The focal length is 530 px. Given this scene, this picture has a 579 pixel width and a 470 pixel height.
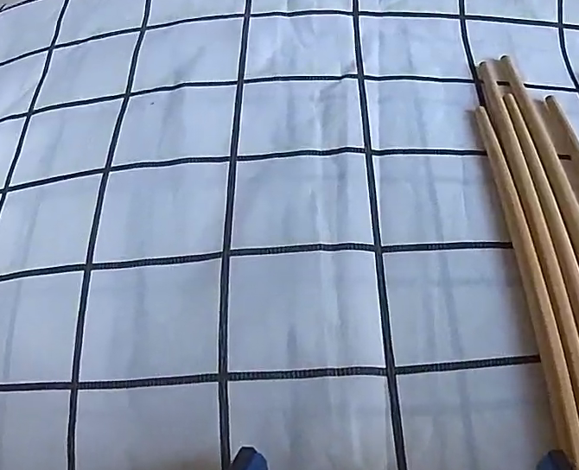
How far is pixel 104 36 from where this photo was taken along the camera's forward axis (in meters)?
0.226

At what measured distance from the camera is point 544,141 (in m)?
0.179

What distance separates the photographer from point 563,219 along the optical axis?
164mm

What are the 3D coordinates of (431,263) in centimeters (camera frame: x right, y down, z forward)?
(4.4, 0.9, 15.9)

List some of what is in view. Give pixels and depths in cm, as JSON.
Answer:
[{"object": "white checked cloth", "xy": [230, 229], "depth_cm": 17.0}]

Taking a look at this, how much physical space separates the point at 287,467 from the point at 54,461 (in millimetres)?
70

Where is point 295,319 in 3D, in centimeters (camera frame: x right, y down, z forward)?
(0.1, 2.4, 15.2)

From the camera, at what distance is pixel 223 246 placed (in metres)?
0.167

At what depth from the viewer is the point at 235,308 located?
0.155 metres

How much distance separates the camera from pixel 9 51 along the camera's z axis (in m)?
0.232

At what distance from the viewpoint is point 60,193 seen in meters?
0.186

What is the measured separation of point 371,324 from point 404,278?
0.018 m

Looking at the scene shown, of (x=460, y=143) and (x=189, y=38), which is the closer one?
(x=460, y=143)

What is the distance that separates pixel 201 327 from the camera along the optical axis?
153 mm

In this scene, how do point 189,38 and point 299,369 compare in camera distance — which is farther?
point 189,38

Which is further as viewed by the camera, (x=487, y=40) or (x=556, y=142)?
(x=487, y=40)

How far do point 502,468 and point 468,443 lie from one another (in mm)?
12

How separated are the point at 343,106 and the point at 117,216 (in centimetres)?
9.1
